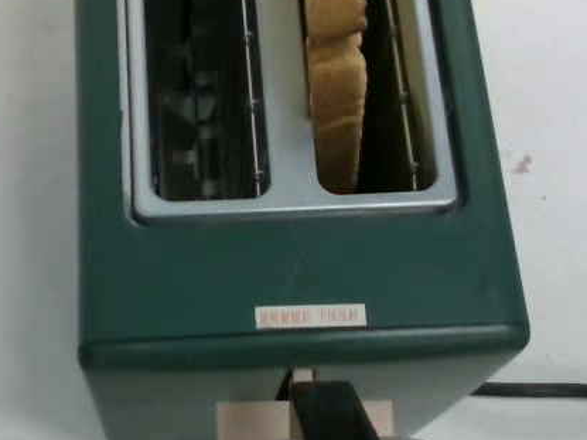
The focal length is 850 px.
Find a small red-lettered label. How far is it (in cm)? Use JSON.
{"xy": [279, 316], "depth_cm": 23.5}
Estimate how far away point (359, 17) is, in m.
0.227
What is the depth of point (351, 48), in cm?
23.6
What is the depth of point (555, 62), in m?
0.446
